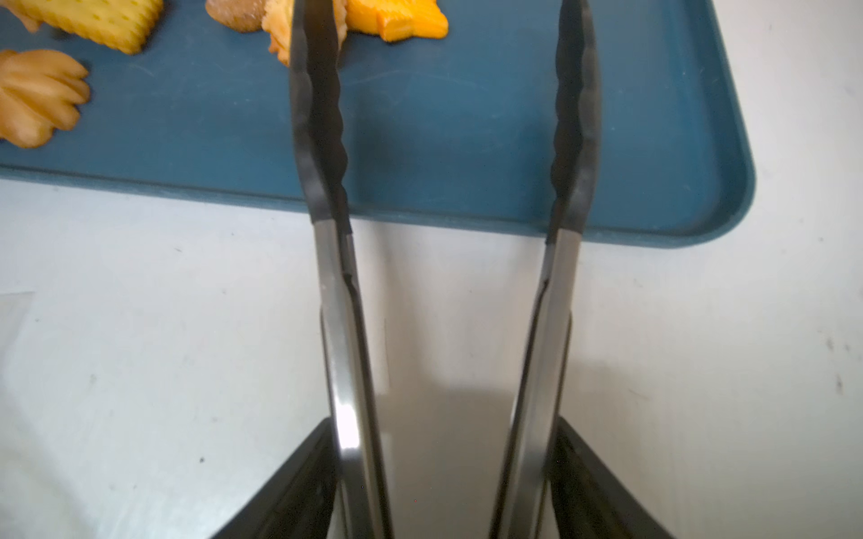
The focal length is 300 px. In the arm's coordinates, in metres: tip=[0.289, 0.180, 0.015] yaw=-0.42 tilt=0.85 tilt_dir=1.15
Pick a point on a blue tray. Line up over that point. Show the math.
Blue tray: at (184, 128)
Spot straight below the gripper: (439, 434)
Error right in the image: about -0.115 m
Error up in the image: about 0.114 m
Image right, in the arm's axes = (cos(yaw), sin(yaw)) = (cos(-0.42), sin(-0.42)) = (0.913, -0.408)
Image up, in the arm's axes = (-sin(yaw), cos(yaw)) = (0.408, 0.913)
Move = error right * image right + error up * image up = -0.115 * (0.913, -0.408) + 0.114 * (0.408, 0.913) = (-0.058, 0.151) m
Goal = tip + move = (0.289, 0.180) + (-0.058, 0.151) = (0.231, 0.331) m
Distance to move = sqrt((-0.058)^2 + 0.151^2) = 0.162 m
Lined up before the move (within 0.02 m)? 0.162 >= 0.02, so no
